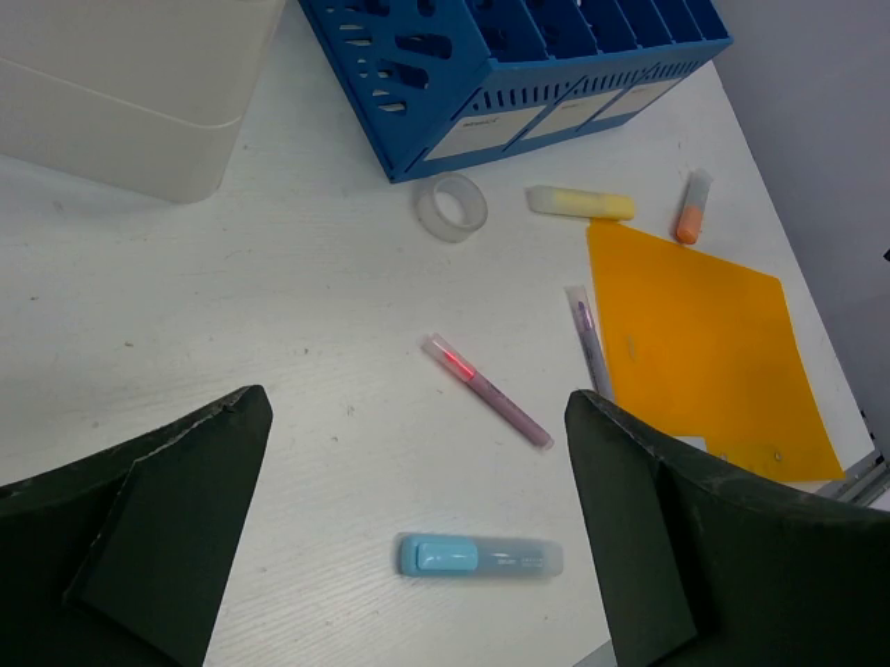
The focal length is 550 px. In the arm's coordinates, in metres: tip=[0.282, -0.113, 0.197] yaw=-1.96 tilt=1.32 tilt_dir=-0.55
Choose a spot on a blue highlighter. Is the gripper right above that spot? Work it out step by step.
Blue highlighter: pixel (424, 555)
Going straight down, the gripper lands at: (253, 478)
Offset right in the image ≈ 0.099 m
Offset up in the image ≈ -0.038 m
Image right, in the arm's axes = (cos(yaw), sin(yaw)) = (cos(-1.96), sin(-1.96)) = (-0.379, -0.925)
Image up, in the arm's axes = (-sin(yaw), cos(yaw)) = (0.925, -0.379)
Move = offset right * image right + offset up * image up = 0.099 * (-0.379, -0.925) + (-0.038) * (0.925, -0.379) = (-0.073, -0.077) m
Goal = tip + move = (0.282, -0.113) + (-0.073, -0.077) = (0.209, -0.190) m
Length of the move = sqrt((-0.073)^2 + (-0.077)^2) = 0.106 m
Lined up (within 0.02 m)? 0.106 >= 0.02, so no
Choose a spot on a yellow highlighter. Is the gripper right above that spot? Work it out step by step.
Yellow highlighter: pixel (545, 200)
Going straight down, the gripper lands at: (253, 478)
Offset right in the image ≈ 0.208 m
Offset up in the image ≈ 0.244 m
Image right, in the arm's axes = (cos(yaw), sin(yaw)) = (cos(-1.96), sin(-1.96)) = (-0.379, -0.925)
Image up, in the arm's axes = (-sin(yaw), cos(yaw)) = (0.925, -0.379)
Move = offset right * image right + offset up * image up = 0.208 * (-0.379, -0.925) + 0.244 * (0.925, -0.379) = (0.147, -0.285) m
Goal = tip + move = (0.282, -0.113) + (0.147, -0.285) = (0.429, -0.398) m
Length of the move = sqrt(0.147^2 + (-0.285)^2) = 0.321 m
Lined up (within 0.02 m)? 0.321 >= 0.02, so no
